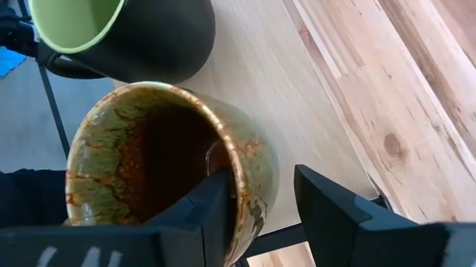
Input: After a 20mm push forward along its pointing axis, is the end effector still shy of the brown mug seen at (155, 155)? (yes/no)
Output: yes
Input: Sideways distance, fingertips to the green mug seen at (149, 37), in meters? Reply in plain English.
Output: To line the gripper up with the green mug seen at (149, 37), it needs to move 0.066m to the left.
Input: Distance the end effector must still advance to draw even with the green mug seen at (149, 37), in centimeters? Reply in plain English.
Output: The approach-axis offset between the TCP and the green mug seen at (149, 37) is 6.0cm.
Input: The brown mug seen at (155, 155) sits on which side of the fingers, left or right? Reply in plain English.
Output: Aligning the TCP with the brown mug seen at (155, 155) requires a shift to the left.
